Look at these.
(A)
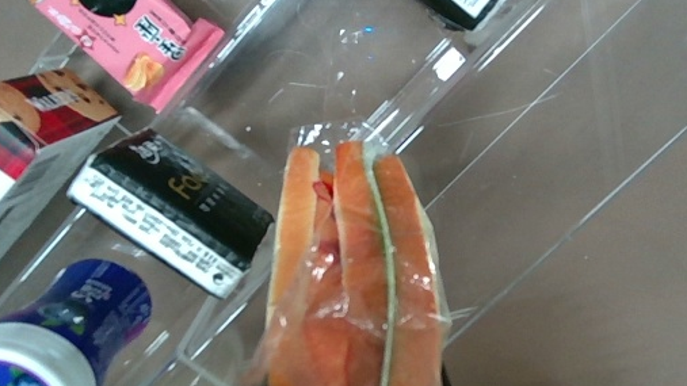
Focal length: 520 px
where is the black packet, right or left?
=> left
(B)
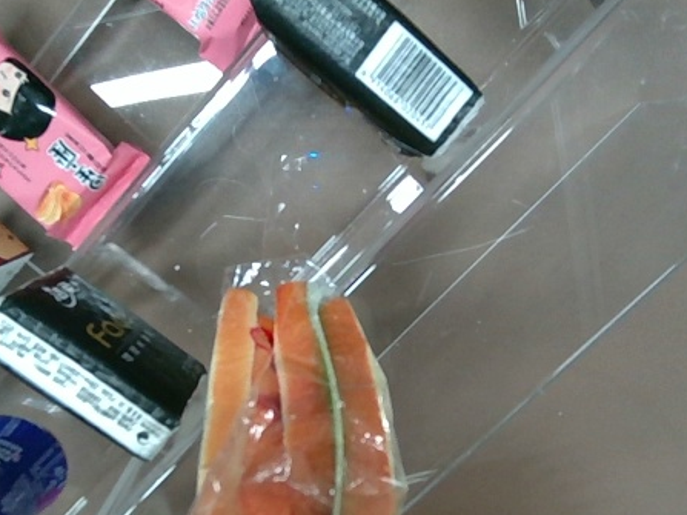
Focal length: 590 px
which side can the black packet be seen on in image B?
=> left
